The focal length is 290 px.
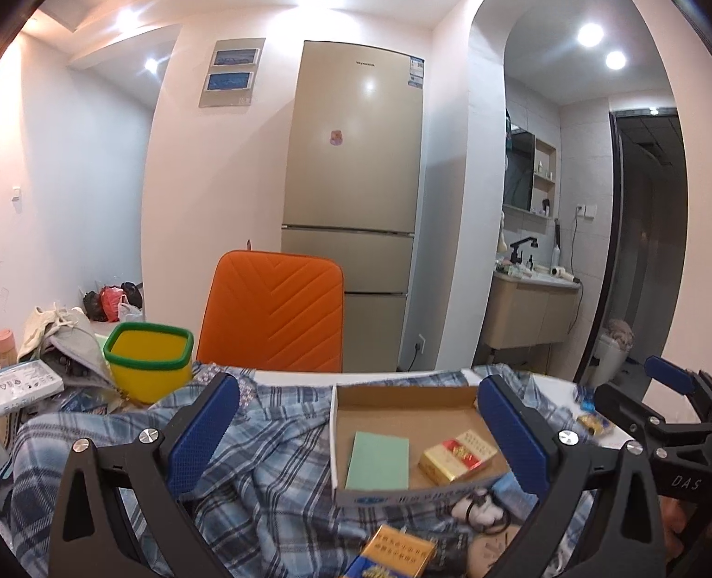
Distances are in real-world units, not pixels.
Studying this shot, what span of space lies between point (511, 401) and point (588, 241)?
2.178m

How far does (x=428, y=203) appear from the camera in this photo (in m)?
1.536

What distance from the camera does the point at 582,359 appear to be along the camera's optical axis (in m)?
1.520

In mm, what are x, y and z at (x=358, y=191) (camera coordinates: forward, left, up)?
(1021, -10, 365)

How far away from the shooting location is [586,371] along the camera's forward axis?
62.19 inches

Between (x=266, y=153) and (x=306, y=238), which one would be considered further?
(x=266, y=153)

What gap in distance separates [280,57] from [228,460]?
6.020 ft

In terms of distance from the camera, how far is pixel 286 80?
4.130ft

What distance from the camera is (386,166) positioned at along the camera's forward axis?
1016mm

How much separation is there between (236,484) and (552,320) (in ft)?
6.067

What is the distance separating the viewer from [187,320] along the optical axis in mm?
1505

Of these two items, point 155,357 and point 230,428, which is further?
point 155,357

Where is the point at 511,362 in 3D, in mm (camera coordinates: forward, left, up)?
(2012, -1259, -590)

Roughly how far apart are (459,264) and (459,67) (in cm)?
106.3

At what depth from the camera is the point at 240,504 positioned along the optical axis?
0.199 m

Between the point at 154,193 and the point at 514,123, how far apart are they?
2.403 m

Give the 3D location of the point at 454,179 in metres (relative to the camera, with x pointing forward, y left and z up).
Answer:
(1.255, -0.478, 0.535)

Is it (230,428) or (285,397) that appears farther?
(285,397)

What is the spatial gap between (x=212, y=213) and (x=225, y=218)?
0.086 m

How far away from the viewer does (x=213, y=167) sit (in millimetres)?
1317

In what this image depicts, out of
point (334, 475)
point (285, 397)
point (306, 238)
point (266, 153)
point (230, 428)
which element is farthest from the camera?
point (266, 153)

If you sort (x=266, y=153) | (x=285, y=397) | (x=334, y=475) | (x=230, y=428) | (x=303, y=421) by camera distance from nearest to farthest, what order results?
(x=334, y=475) → (x=230, y=428) → (x=303, y=421) → (x=285, y=397) → (x=266, y=153)

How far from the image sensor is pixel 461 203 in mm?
1202
